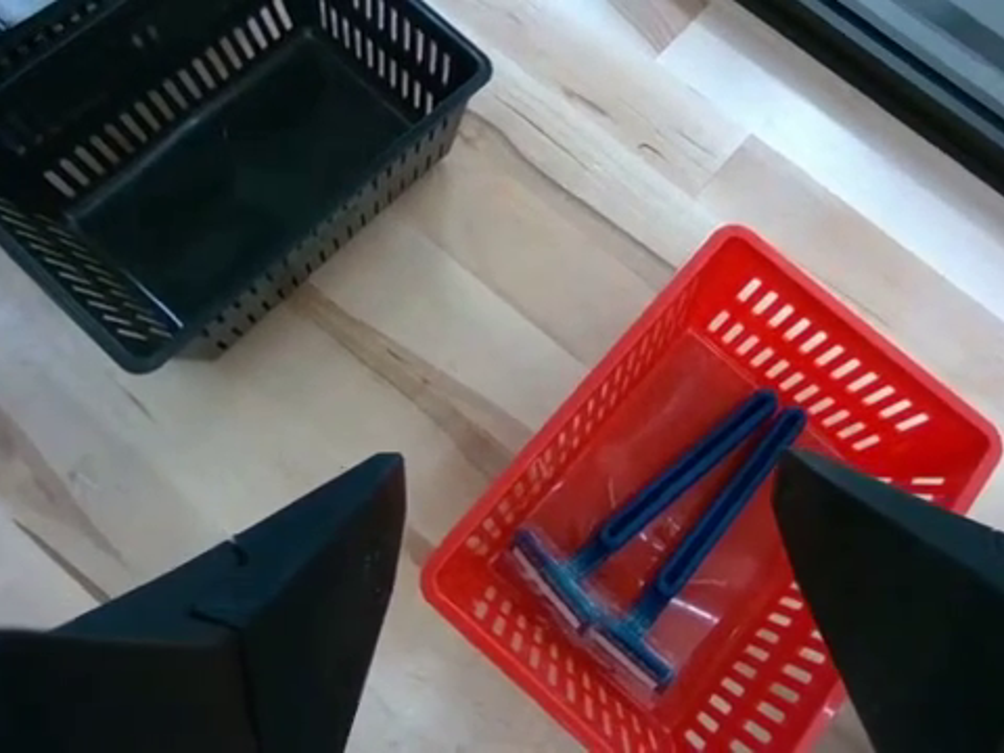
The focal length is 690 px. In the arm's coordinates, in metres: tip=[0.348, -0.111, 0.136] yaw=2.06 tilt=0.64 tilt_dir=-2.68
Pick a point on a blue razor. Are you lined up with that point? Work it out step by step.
Blue razor: at (555, 574)
Where the gripper would land if lowered straight down: (563, 534)
Offset right in the picture: about -0.003 m
Offset up in the picture: about -0.013 m
Picture right, in the arm's axes = (cos(yaw), sin(yaw)) = (cos(2.06), sin(2.06)) = (-0.470, 0.883)
Picture up, in the arm's axes = (-sin(yaw), cos(yaw)) = (-0.883, -0.470)
Move = offset right * picture right + offset up * picture up = -0.003 * (-0.470, 0.883) + (-0.013) * (-0.883, -0.470) = (0.013, 0.003) m
New position = tip + move = (0.348, -0.111) + (0.013, 0.003) = (0.361, -0.108) m
Length of the move = sqrt(0.013^2 + 0.003^2) = 0.013 m
Lined up (within 0.02 m)? 0.013 < 0.02, so yes
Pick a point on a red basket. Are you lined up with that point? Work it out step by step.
Red basket: at (741, 331)
Where the gripper would land if lowered straight down: (563, 534)
Offset right in the picture: about 0.066 m
Offset up in the picture: about 0.073 m
Picture right, in the arm's axes = (cos(yaw), sin(yaw)) = (cos(2.06), sin(2.06)) = (-0.470, 0.883)
Picture up, in the arm's axes = (-sin(yaw), cos(yaw)) = (-0.883, -0.470)
Move = offset right * picture right + offset up * picture up = 0.066 * (-0.470, 0.883) + 0.073 * (-0.883, -0.470) = (-0.095, 0.024) m
New position = tip + move = (0.348, -0.111) + (-0.095, 0.024) = (0.253, -0.087) m
Length of the move = sqrt((-0.095)^2 + 0.024^2) = 0.098 m
Lined up (within 0.02 m)? 0.098 >= 0.02, so no
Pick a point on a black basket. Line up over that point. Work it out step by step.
Black basket: at (183, 157)
Where the gripper would land if lowered straight down: (563, 534)
Offset right in the picture: about -0.153 m
Offset up in the picture: about 0.147 m
Picture right, in the arm's axes = (cos(yaw), sin(yaw)) = (cos(2.06), sin(2.06)) = (-0.470, 0.883)
Picture up, in the arm's axes = (-sin(yaw), cos(yaw)) = (-0.883, -0.470)
Move = offset right * picture right + offset up * picture up = -0.153 * (-0.470, 0.883) + 0.147 * (-0.883, -0.470) = (-0.058, -0.204) m
New position = tip + move = (0.348, -0.111) + (-0.058, -0.204) = (0.290, -0.315) m
Length of the move = sqrt((-0.058)^2 + (-0.204)^2) = 0.212 m
Already lined up (within 0.02 m)? 0.212 >= 0.02, so no
